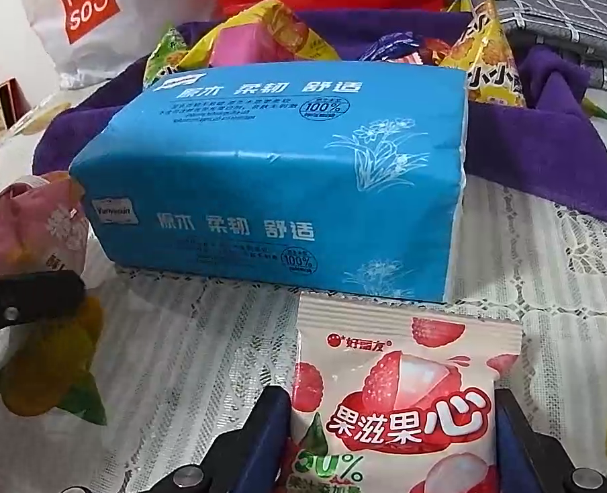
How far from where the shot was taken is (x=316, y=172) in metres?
0.12

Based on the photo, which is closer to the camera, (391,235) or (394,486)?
(394,486)

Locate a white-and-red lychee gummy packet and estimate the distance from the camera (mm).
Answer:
[393, 440], 94 mm

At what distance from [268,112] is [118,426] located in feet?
0.39

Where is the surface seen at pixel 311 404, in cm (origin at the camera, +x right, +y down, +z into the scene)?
(0.1, 4.2, 10.5)

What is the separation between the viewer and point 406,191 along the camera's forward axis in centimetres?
11.3

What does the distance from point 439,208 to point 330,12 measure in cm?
31.6

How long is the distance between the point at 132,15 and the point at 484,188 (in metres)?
0.40

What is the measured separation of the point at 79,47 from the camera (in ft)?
1.31

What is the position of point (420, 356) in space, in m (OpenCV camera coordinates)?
(0.032, 0.031, 0.108)

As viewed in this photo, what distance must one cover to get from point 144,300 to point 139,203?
4.2cm

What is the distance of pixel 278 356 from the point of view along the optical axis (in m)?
0.14

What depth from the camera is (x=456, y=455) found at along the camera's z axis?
0.09 m

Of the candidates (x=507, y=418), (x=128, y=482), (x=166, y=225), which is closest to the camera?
(x=507, y=418)

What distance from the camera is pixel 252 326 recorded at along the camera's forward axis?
5.80 inches

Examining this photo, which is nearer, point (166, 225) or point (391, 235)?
point (391, 235)

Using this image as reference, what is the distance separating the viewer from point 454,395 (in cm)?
9.8

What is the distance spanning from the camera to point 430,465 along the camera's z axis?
0.09 meters
